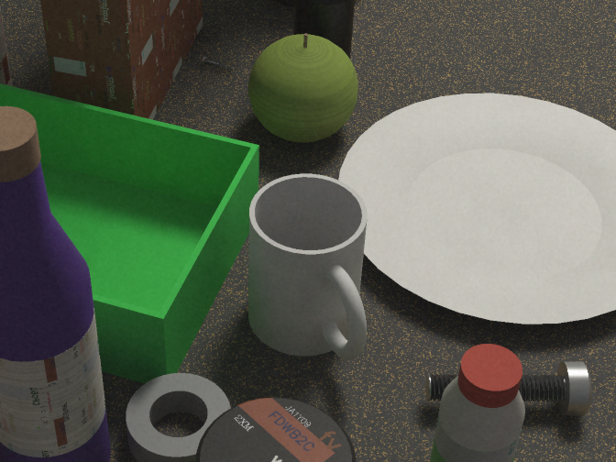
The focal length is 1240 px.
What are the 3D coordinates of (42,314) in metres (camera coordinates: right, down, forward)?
(-0.121, 0.038, 0.562)

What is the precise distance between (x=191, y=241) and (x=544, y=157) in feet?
0.845

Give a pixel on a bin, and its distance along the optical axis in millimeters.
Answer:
(95,192), 829 millimeters

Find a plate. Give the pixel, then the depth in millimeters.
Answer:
(512, 208), 833 millimeters

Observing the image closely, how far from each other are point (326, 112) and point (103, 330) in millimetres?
235

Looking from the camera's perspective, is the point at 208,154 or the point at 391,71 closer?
the point at 208,154

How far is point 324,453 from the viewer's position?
57.0cm

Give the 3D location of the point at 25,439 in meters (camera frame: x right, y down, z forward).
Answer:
(-0.142, 0.105, 0.620)

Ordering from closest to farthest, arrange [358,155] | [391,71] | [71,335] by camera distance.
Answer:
1. [71,335]
2. [358,155]
3. [391,71]

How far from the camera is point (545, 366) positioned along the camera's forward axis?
0.740 m

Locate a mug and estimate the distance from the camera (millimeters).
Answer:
(307,280), 693 millimeters

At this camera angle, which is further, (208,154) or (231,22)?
(231,22)

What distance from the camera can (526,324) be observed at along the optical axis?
76.3 centimetres

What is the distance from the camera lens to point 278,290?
0.704m

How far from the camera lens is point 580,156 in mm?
867

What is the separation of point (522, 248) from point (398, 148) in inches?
4.61

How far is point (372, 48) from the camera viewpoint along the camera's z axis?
966 mm

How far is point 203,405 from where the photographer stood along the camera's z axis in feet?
2.263

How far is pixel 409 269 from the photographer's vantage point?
0.774 meters

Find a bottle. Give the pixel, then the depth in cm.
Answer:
(29, 304), 55.8 cm

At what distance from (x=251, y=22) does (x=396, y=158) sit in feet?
0.665
